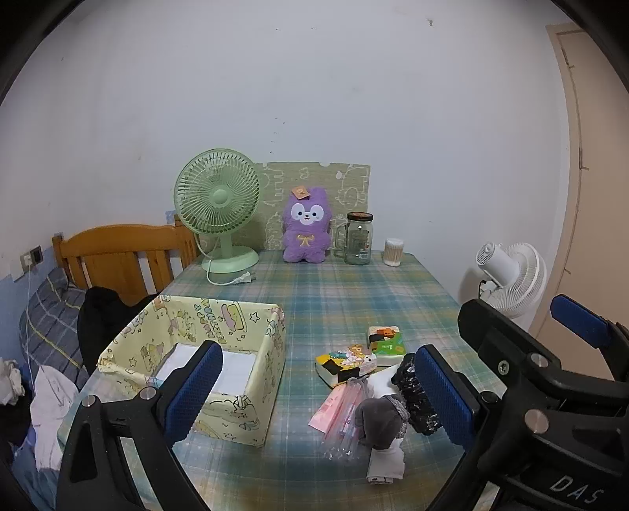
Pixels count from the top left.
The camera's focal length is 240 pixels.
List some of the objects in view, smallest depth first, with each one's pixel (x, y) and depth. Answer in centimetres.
- black plastic bag: [423, 418]; 22.5 cm
- yellow fabric storage box: [135, 357]; 23.5 cm
- green electric fan: [217, 193]; 48.7 cm
- white electric fan: [516, 273]; 60.8 cm
- purple plush toy: [306, 236]; 65.5 cm
- cotton swab container: [393, 251]; 66.4 cm
- glass mason jar: [356, 250]; 66.6 cm

